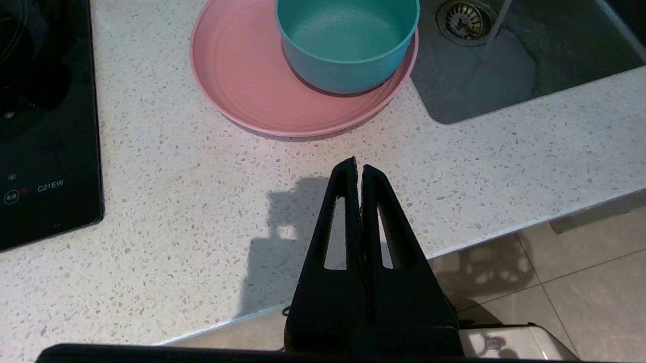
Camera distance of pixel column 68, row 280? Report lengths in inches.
It's about 9.9 inches away.
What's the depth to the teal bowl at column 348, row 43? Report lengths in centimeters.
Maybe 30.0 centimeters.
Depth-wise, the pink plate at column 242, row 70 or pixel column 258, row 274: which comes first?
Pixel column 258, row 274 is closest.
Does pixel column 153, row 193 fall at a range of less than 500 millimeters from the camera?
Yep
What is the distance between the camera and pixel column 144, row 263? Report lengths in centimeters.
Looks like 25.1 centimeters.
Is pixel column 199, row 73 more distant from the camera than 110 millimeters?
Yep
